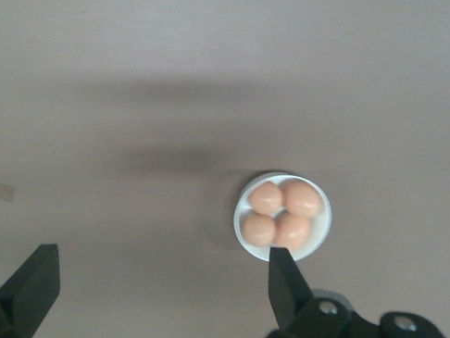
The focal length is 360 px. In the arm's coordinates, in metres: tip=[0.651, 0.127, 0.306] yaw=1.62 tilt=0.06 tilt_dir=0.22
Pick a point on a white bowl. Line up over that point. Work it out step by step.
White bowl: pixel (323, 221)
Spot straight below the gripper: (178, 130)
Offset right in the picture ≈ 0.184 m
Offset up in the picture ≈ -0.114 m
Picture right, in the arm's axes = (cos(yaw), sin(yaw)) = (cos(1.62), sin(1.62)) = (-0.049, 0.999)
Picture up, in the arm's axes = (-sin(yaw), cos(yaw)) = (-0.999, -0.049)
Move = offset right * picture right + offset up * picture up = 0.184 * (-0.049, 0.999) + (-0.114) * (-0.999, -0.049) = (0.105, 0.189) m
New position = tip + move = (0.651, 0.127) + (0.105, 0.189) = (0.756, 0.316) m
Distance to move = sqrt(0.105^2 + 0.189^2) = 0.216 m
Lined up to begin with (within 0.02 m)? 0.216 >= 0.02, so no
